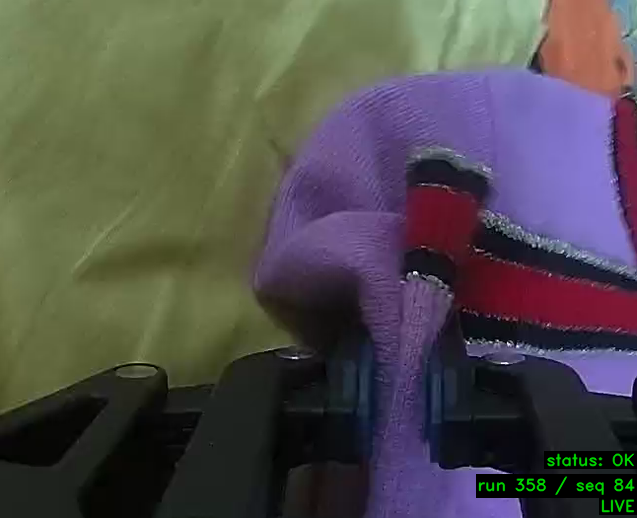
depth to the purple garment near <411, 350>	118 mm
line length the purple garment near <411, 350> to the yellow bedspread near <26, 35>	84 mm
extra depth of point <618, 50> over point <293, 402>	235 mm
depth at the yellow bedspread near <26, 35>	116 mm
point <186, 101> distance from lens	140 mm
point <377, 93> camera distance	177 mm
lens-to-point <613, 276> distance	241 mm
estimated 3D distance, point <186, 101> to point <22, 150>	38 mm
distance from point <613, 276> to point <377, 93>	119 mm
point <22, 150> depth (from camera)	113 mm
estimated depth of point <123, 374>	99 mm
